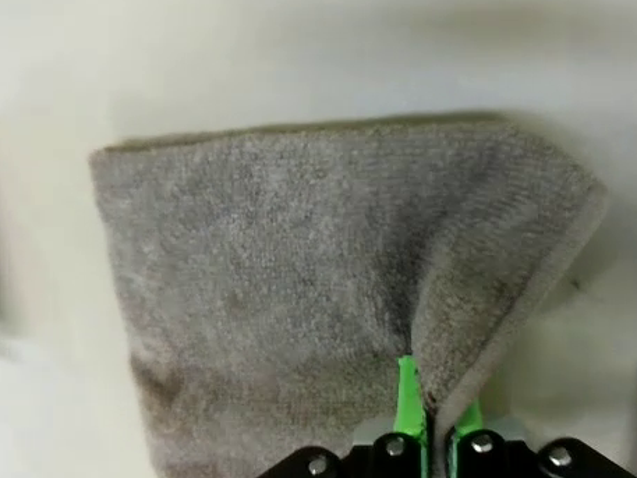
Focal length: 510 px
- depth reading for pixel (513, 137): 0.126 meters.
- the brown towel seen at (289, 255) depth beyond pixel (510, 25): 0.028 meters.
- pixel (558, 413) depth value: 0.149 meters.
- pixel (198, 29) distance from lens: 0.153 meters.
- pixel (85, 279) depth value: 0.198 meters.
